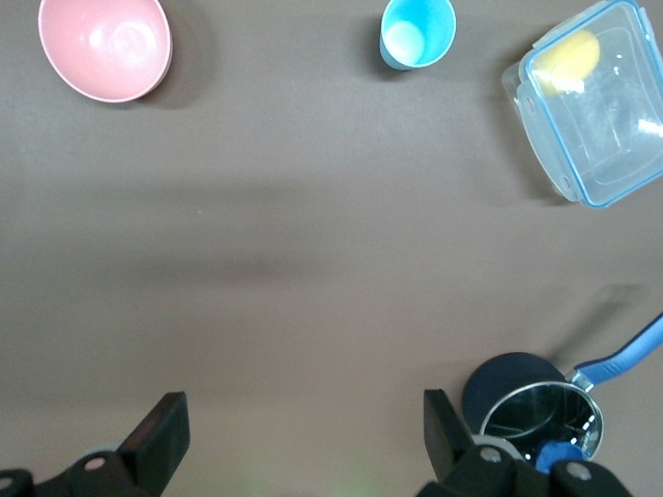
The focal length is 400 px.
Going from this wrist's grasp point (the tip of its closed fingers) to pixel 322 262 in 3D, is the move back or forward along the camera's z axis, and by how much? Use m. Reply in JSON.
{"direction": "forward", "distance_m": 0.389}

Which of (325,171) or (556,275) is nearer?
(325,171)

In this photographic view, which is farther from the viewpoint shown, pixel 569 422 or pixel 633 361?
pixel 569 422

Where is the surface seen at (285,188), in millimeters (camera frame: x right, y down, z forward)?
(-64, -80, 527)

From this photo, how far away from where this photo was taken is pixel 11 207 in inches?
20.53

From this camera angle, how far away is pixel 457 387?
610mm

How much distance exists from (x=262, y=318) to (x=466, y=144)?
1.195 feet

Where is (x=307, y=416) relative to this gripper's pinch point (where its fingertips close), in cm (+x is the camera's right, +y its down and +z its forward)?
(-3.1, 19.7, 45.1)

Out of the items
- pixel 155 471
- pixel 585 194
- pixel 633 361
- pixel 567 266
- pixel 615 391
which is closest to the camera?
pixel 155 471

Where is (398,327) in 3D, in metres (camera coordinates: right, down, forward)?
(0.093, 0.112, 0.581)

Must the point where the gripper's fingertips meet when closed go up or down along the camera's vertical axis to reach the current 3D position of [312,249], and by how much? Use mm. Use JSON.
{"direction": "up", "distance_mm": 61}

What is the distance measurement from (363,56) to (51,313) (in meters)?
0.548

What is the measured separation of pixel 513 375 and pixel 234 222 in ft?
1.423

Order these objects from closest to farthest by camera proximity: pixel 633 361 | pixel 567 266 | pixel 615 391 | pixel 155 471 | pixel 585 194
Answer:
pixel 155 471 < pixel 585 194 < pixel 633 361 < pixel 567 266 < pixel 615 391

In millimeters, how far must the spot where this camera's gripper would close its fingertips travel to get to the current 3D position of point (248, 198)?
400

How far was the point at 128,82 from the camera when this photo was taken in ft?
1.558

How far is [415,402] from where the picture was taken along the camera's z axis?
0.614 m

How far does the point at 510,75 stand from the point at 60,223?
23.90 inches

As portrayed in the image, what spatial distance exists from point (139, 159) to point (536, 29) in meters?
0.521

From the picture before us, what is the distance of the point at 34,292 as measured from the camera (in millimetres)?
551

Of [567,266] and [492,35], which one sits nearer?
[492,35]

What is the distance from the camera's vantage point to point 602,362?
0.517 metres

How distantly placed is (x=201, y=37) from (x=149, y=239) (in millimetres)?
264

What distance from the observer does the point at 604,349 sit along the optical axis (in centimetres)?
60.0

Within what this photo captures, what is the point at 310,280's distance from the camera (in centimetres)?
55.8

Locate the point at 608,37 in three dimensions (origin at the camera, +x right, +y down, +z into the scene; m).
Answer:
(0.302, -0.234, 0.438)

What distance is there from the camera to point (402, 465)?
2.114 feet
